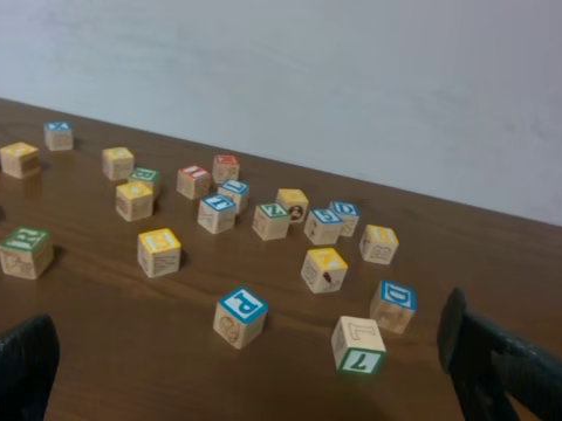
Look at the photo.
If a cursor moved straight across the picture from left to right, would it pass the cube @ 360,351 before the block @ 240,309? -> No.
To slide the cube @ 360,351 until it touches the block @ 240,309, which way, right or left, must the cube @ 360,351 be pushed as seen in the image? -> Left.
